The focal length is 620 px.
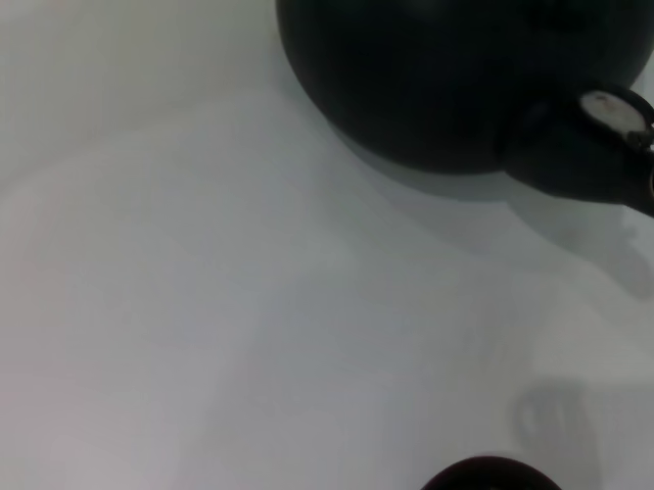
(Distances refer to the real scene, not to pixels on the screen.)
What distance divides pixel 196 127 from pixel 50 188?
57 millimetres

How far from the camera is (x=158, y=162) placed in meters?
0.23

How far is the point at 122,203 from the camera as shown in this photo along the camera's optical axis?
22.7 cm

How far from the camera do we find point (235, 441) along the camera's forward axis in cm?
20.1

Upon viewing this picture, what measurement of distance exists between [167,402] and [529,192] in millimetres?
151

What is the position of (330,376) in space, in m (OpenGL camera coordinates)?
(-0.001, -0.044, -0.209)

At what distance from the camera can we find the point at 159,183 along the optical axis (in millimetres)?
230

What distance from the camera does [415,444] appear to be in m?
0.20

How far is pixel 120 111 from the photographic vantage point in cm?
24.0

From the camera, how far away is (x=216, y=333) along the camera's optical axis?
8.37 inches

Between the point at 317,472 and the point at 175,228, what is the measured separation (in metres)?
0.10

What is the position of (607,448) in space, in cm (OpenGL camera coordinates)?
(9.0, -6.7, -20.6)

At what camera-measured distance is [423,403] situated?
20.8cm

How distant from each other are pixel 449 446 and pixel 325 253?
7.8 cm

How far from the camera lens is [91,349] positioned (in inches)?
8.22

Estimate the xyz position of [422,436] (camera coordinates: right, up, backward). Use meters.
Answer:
(0.029, -0.062, -0.204)

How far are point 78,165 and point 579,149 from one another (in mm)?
173

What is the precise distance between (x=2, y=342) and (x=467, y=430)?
0.515ft
